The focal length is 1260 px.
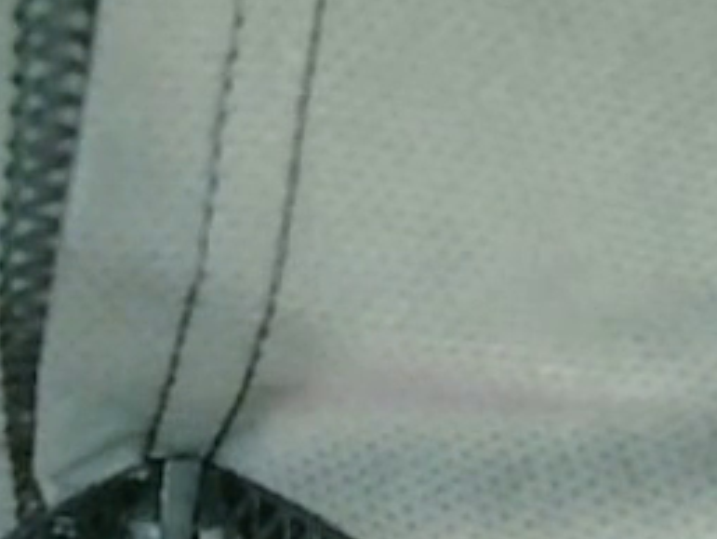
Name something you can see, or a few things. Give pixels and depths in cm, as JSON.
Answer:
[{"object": "shirt", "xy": [604, 185], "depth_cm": 13.6}]

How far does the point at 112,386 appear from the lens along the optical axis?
0.131m

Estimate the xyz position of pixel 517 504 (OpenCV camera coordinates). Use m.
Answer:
(0.018, 0.027, 0.145)

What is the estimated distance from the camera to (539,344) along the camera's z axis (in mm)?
139

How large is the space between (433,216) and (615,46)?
0.086ft

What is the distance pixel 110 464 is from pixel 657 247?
64 millimetres

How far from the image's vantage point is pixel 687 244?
0.460 feet

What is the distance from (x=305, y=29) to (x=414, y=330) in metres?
0.034

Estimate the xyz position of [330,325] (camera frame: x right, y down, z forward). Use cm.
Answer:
(-0.3, 0.6, 13.2)

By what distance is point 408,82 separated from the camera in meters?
0.129

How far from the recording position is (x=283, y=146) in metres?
0.127

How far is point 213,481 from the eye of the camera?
0.125 metres

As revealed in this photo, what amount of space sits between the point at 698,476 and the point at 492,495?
2.5cm

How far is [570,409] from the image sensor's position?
0.468 ft

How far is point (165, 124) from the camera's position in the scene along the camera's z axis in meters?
0.124
